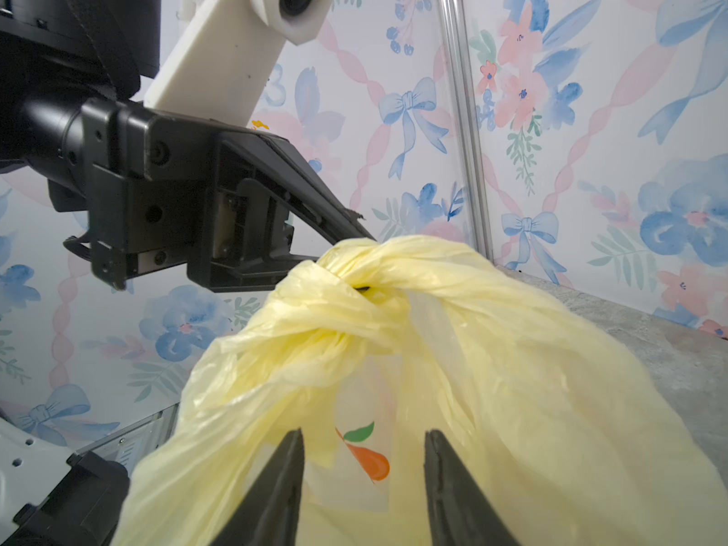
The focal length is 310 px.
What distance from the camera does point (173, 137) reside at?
10.6 cm

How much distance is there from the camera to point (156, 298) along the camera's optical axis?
55.8 cm

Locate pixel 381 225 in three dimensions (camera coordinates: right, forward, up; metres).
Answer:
(0.039, 0.680, 0.099)

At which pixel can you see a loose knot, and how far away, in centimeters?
(348, 284), 11.6 centimeters

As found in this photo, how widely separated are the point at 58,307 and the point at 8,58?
1.723 feet

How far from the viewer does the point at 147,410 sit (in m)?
0.596

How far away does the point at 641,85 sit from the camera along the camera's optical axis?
404 mm

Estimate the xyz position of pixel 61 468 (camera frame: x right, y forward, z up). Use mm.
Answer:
(-280, 286, -169)

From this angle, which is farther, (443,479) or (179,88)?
(179,88)

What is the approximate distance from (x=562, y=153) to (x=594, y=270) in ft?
0.670

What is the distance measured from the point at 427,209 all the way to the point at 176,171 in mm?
649

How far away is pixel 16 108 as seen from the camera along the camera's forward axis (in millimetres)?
147

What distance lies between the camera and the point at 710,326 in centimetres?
42.0

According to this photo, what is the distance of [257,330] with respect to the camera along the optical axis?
115 millimetres

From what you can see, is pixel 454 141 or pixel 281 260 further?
pixel 454 141

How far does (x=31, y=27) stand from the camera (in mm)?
133

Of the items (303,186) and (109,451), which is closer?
(303,186)

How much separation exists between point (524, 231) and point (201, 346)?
0.707 metres
